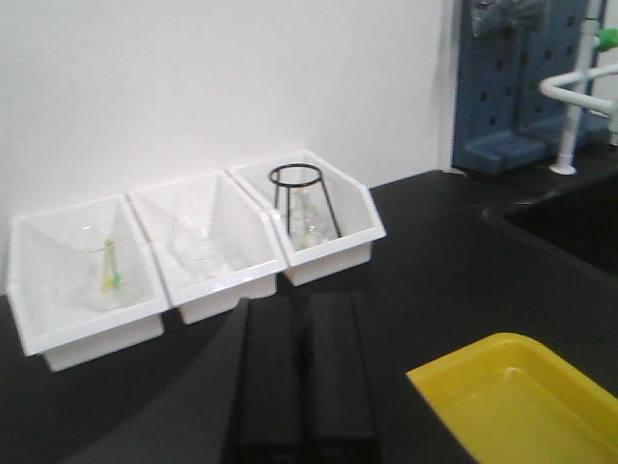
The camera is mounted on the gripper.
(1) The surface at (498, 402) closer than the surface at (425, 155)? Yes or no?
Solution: yes
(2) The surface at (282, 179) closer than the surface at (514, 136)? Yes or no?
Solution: yes
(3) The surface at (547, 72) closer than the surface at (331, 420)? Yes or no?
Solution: no
